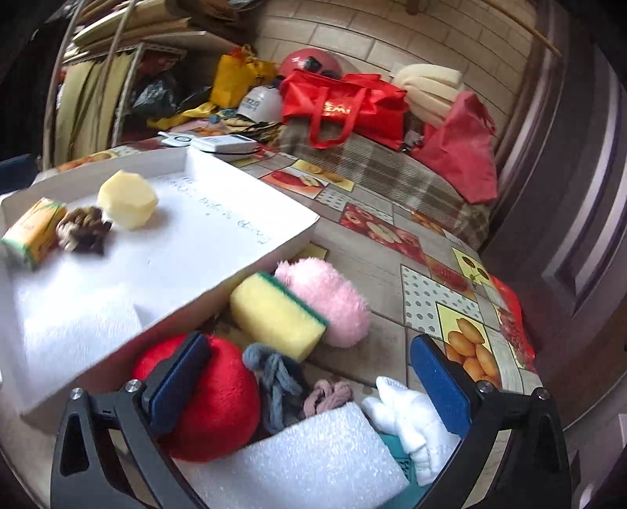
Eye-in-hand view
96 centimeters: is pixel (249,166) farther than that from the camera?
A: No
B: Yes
A

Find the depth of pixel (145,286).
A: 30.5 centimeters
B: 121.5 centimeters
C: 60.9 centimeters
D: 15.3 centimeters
D

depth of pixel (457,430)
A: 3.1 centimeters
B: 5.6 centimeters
B

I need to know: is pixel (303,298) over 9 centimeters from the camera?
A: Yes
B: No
A

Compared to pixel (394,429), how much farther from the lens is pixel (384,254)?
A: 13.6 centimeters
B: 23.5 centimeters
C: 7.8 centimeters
B

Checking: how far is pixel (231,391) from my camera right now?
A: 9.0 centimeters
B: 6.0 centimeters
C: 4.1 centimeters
A

